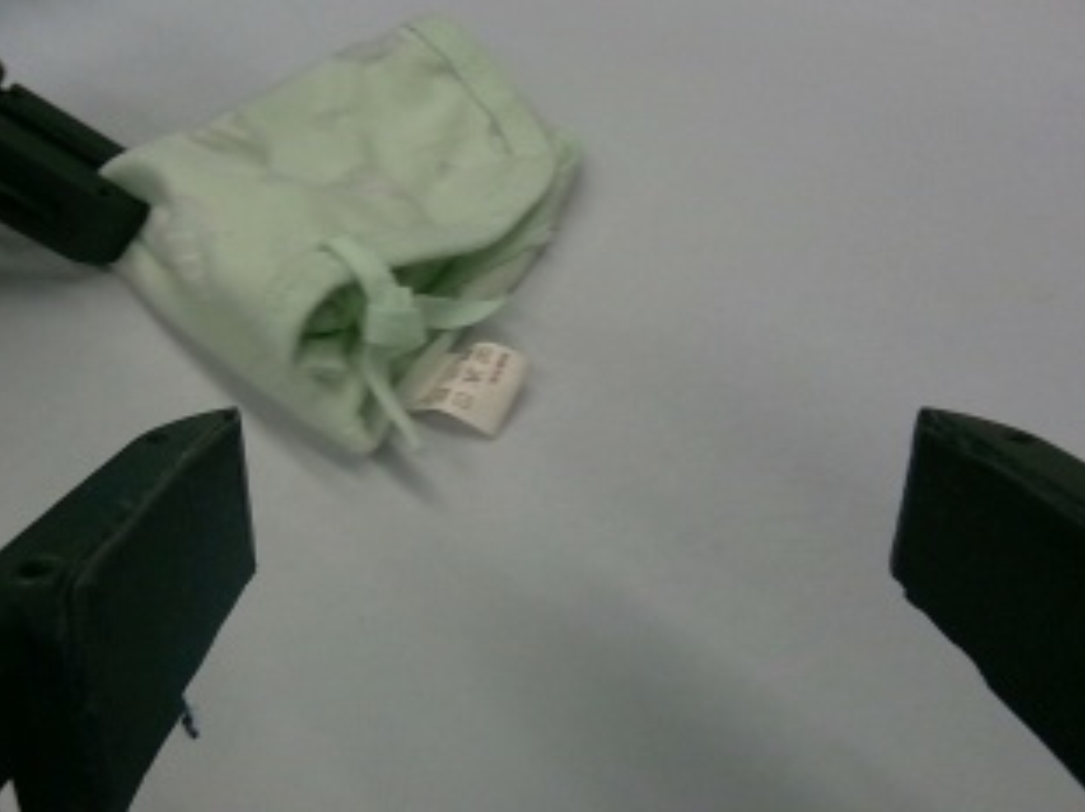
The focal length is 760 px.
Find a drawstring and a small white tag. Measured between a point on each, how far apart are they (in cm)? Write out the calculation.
Drawstring: pixel (404, 316), depth ≈ 15.2 cm
Small white tag: pixel (470, 390), depth ≈ 17.4 cm
Difference across the image ≈ 1.9 cm
Depth difference = 17.4 - 15.2 = 2.2 cm
Distance = √(difference across the image² + depth difference²) = √(1.9² + 2.2²) = 2.9 cm
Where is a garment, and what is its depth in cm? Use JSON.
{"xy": [358, 204], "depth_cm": 18.7}
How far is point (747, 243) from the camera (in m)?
0.206
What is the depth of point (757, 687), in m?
0.131
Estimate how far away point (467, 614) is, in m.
0.141
